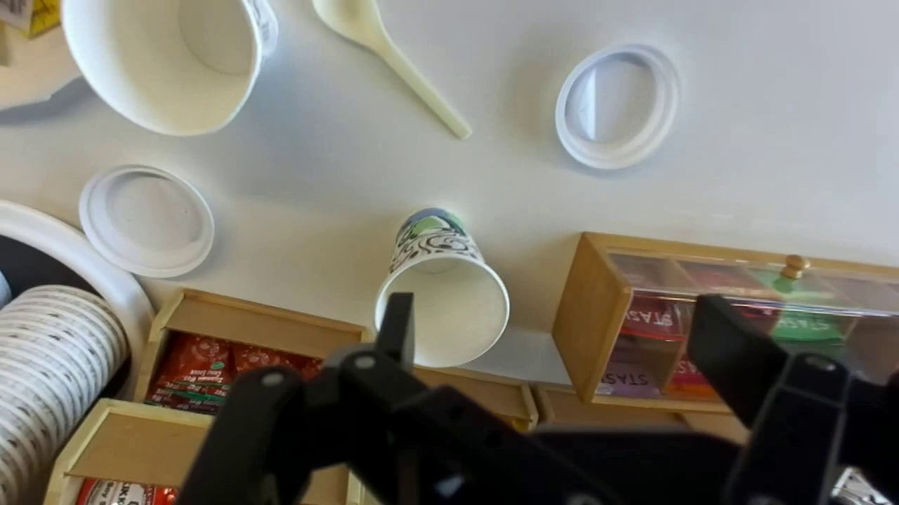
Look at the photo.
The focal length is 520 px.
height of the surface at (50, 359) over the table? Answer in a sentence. Measured up from the table, the surface at (50, 359) is at 9.3 cm.
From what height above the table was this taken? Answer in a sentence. The lens's height over the table is 39.0 cm.
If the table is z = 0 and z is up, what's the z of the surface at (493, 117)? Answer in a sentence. Measured up from the table, the surface at (493, 117) is at 0.0 cm.
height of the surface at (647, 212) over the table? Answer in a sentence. Measured up from the table, the surface at (647, 212) is at 0.0 cm.
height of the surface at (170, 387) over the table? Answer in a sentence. The surface at (170, 387) is 7.8 cm above the table.
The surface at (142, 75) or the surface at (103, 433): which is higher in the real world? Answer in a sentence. The one that's higher is the surface at (103, 433).
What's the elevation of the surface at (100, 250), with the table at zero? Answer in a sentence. The surface at (100, 250) is 1.7 cm above the table.
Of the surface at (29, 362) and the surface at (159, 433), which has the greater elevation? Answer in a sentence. The one that's higher is the surface at (159, 433).
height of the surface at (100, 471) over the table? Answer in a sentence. Relative to the table, the height of the surface at (100, 471) is 17.7 cm.
